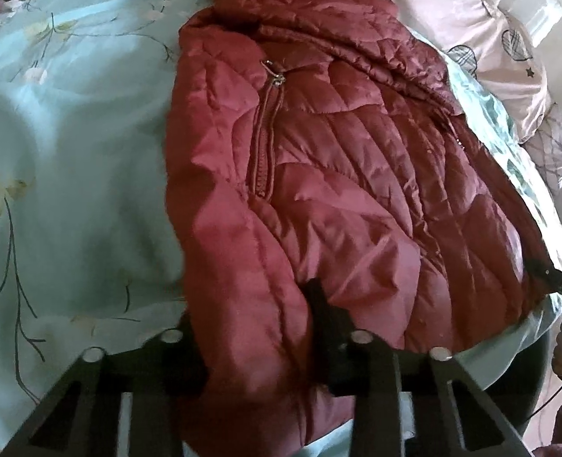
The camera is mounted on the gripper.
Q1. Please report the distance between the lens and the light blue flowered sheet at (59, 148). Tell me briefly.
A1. The light blue flowered sheet at (59, 148) is at a depth of 5.2 inches.

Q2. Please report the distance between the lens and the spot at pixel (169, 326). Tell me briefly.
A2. The spot at pixel (169, 326) is at a depth of 5.1 inches.

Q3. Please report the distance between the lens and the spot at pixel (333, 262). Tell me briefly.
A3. The spot at pixel (333, 262) is at a depth of 5.7 inches.

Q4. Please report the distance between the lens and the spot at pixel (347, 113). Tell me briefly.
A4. The spot at pixel (347, 113) is at a depth of 8.9 inches.

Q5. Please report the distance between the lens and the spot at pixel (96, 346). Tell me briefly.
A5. The spot at pixel (96, 346) is at a depth of 4.2 inches.

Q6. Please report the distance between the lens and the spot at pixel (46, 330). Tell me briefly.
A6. The spot at pixel (46, 330) is at a depth of 3.8 inches.

